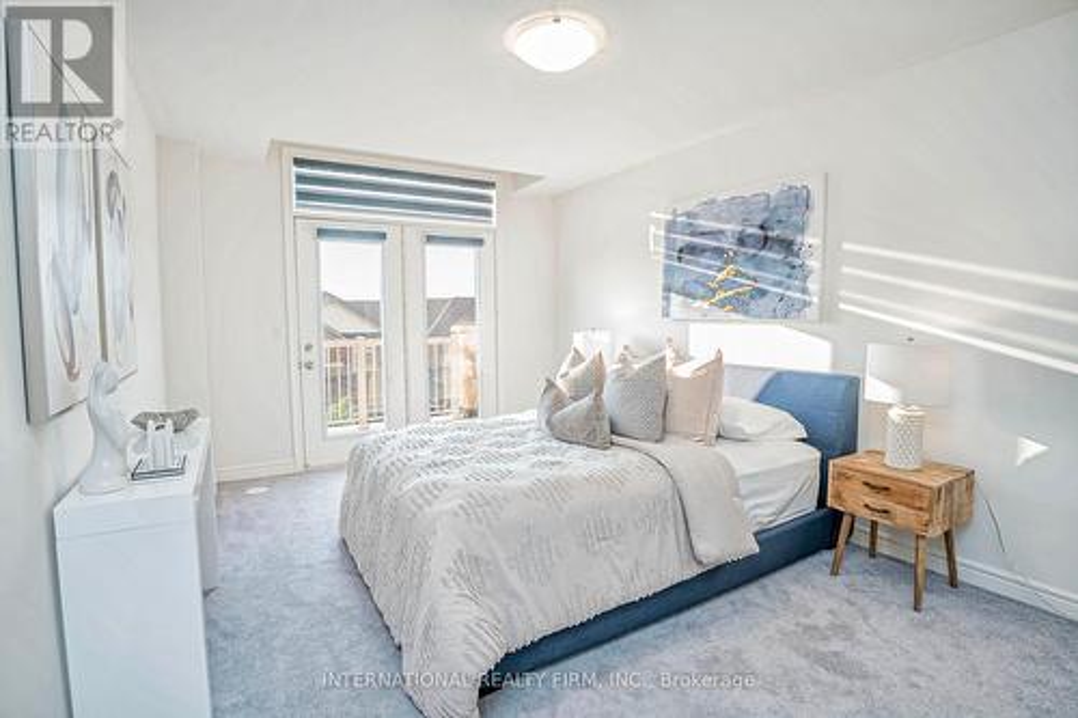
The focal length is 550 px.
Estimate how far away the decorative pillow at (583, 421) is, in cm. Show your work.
Opposite edges: (548, 421), (609, 421)
True span ≈ 30.2 cm
Span in pixels = 609 − 548 = 61 px
Distance = focal length × true span ÷ span in pixels = 550 × 30.2 ÷ 61 = 272.3 cm
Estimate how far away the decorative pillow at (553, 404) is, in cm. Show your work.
Opposite edges: (562, 388), (536, 422)
True span ≈ 23.2 cm
Span in pixels = √((562 − 536)² + (422 − 388)²) = 43 px
Distance = focal length × true span ÷ span in pixels = 550 × 23.2 ÷ 43 = 296.7 cm
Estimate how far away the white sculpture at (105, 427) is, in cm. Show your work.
Opposite edges: (108, 361), (95, 495)
True span ≈ 38.1 cm
Span in pixels = √((108 − 95)² + (495 − 361)²) = 135 px
Distance = focal length × true span ÷ span in pixels = 550 × 38.1 ÷ 135 = 155.2 cm
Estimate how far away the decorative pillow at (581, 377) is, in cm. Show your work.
Opposite edges: (575, 348), (575, 401)
True span ≈ 29.3 cm
Span in pixels = 401 − 348 = 53 px
Distance = focal length × true span ÷ span in pixels = 550 × 29.3 ÷ 53 = 304.1 cm
